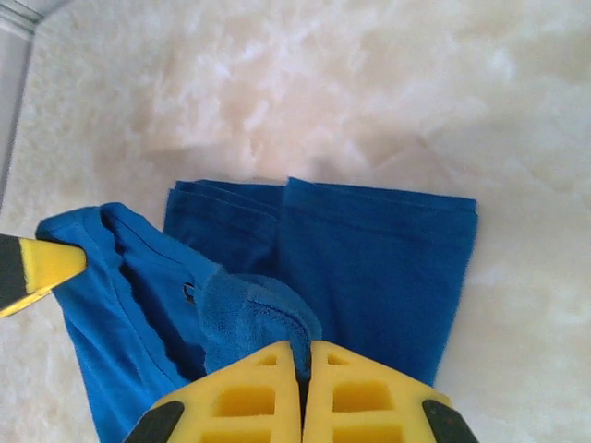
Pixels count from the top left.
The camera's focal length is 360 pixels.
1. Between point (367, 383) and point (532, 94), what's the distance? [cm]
16.5
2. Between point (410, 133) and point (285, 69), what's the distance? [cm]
10.9
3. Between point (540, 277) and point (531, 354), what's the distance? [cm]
3.3
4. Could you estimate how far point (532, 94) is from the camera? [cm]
16.7
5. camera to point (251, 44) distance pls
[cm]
28.1
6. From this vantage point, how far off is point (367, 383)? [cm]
7.0
